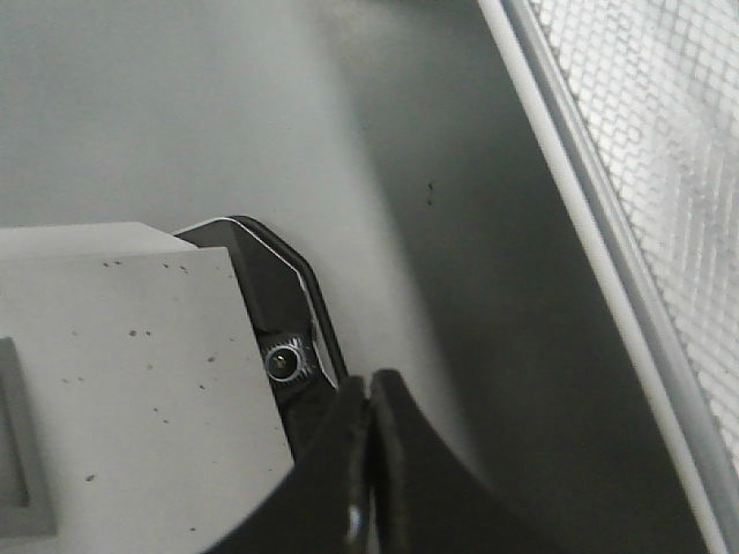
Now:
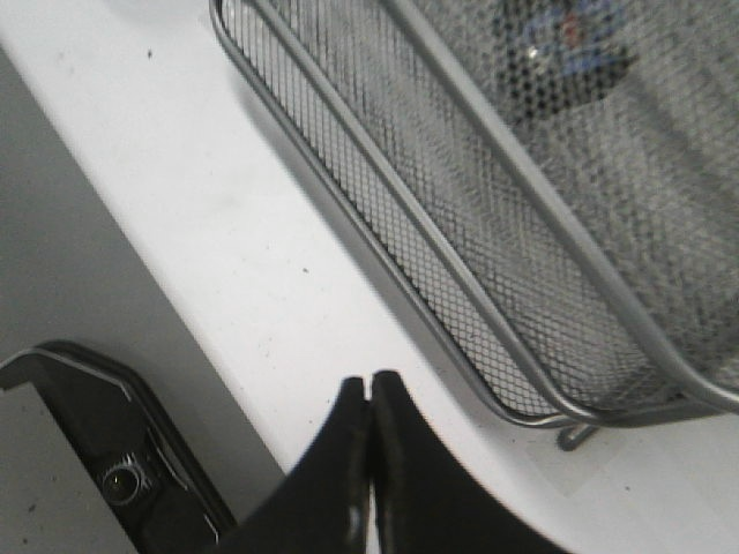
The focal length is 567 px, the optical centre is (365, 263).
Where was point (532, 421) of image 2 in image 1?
out of view
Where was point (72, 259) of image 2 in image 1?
[273, 140]
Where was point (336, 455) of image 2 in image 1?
on the gripper
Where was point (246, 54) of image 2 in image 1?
out of view
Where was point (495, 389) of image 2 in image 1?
out of view
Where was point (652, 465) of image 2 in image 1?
out of view
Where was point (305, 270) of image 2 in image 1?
out of view
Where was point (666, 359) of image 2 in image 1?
out of view
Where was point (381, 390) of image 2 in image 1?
on the gripper
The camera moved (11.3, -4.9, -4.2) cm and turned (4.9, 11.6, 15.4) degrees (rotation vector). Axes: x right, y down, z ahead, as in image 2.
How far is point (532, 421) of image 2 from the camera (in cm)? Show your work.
Same point in image 1: out of view, so can't triangulate
Depth by eye ≈ 22.2 cm
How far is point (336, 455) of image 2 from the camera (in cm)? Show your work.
Same point in image 1: it moves with the camera, so can't triangulate
Depth by eye ≈ 8.1 cm
